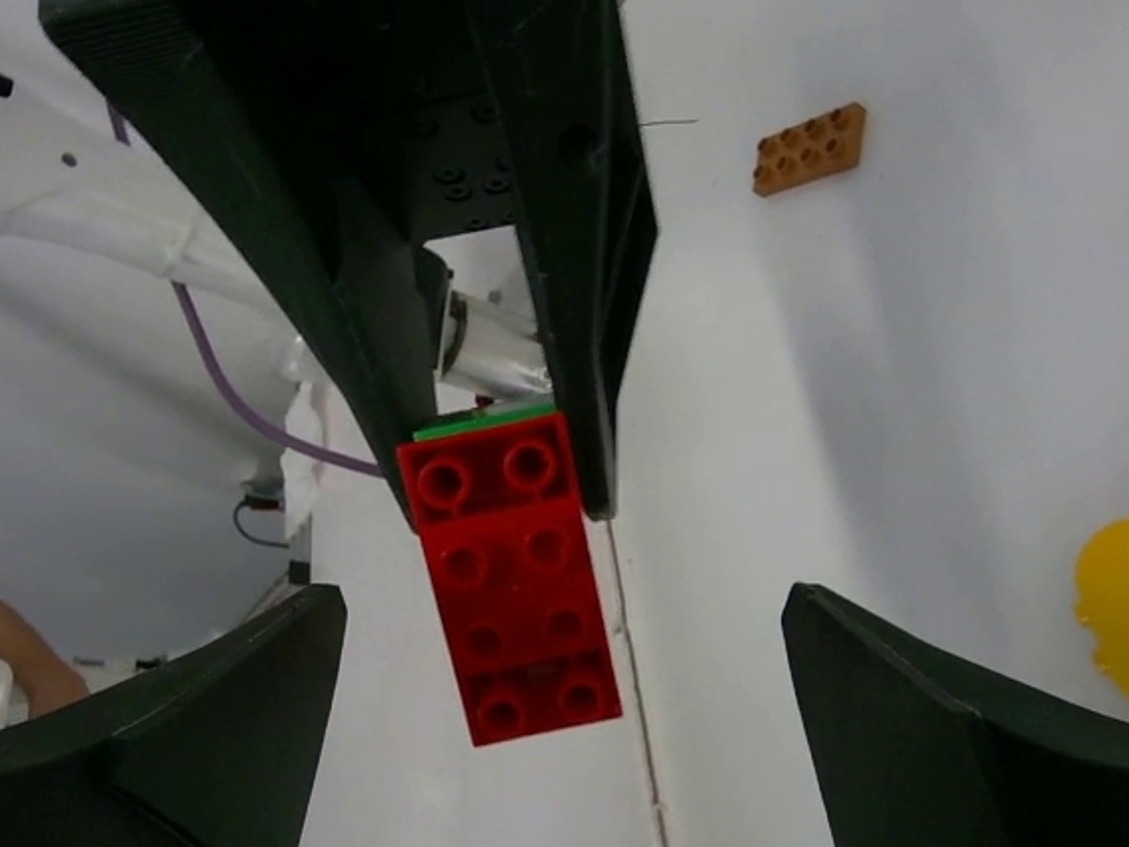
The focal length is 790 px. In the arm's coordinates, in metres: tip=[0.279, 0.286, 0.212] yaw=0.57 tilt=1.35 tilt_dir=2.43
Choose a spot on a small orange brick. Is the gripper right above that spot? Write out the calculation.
Small orange brick: at (810, 150)
Spot straight below the gripper: (563, 603)
Offset right in the picture ≈ -0.058 m, ignoring height (the point only appears right of the landing spot because of the viewpoint)
Offset up in the picture ≈ 0.277 m
Picture right, in the arm's axes = (cos(yaw), sin(yaw)) = (cos(0.57), sin(0.57)) = (0.842, 0.540)
Picture up, in the arm's axes = (-sin(yaw), cos(yaw)) = (-0.540, 0.842)
Move = offset right * picture right + offset up * picture up = -0.058 * (0.842, 0.540) + 0.277 * (-0.540, 0.842) = (-0.198, 0.202) m
Goal = tip + move = (0.279, 0.286) + (-0.198, 0.202) = (0.081, 0.488) m
Distance to move = sqrt((-0.198)^2 + 0.202^2) = 0.283 m
Lined up (within 0.02 m)? 0.283 >= 0.02, so no
